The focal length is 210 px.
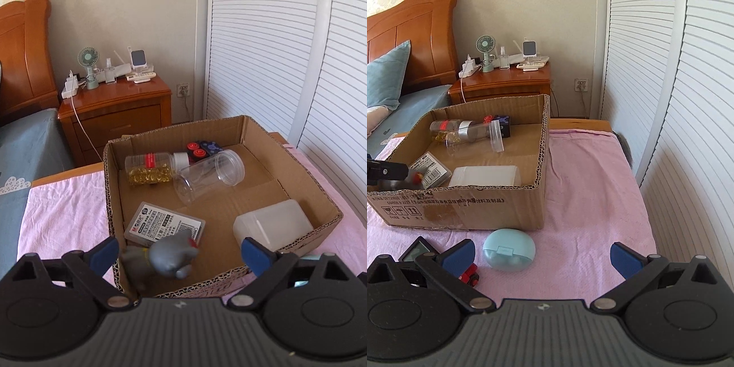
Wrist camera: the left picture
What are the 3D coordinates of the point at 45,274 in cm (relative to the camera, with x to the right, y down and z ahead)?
(-5.5, 3.6, 6.5)

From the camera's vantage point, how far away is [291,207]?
234 millimetres

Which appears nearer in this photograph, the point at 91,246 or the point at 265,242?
the point at 265,242

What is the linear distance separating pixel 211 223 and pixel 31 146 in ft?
2.20

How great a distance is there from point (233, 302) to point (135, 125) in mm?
889

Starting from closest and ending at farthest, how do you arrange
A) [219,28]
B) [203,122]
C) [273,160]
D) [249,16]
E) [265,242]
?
[265,242]
[273,160]
[203,122]
[249,16]
[219,28]

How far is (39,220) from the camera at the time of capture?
284 millimetres

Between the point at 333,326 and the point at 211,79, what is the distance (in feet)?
4.21

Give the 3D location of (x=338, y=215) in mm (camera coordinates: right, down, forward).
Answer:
(183, 36, 195)

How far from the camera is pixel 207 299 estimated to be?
0.06 m

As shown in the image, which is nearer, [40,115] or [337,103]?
[337,103]

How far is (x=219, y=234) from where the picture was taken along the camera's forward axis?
0.26 m

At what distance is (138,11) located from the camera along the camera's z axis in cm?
81.0

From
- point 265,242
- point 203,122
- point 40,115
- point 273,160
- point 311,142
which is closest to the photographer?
point 265,242

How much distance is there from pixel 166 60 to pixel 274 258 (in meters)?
1.24

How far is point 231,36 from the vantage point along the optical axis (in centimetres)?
80.6

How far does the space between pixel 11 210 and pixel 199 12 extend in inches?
49.45

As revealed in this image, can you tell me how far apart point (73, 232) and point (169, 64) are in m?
1.13

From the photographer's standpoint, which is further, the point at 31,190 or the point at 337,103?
the point at 337,103

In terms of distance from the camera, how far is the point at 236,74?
896 mm

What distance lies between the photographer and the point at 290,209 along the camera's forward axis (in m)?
0.23

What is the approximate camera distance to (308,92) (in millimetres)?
504

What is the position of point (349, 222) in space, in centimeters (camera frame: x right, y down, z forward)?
(28.4, 6.4, 27.4)
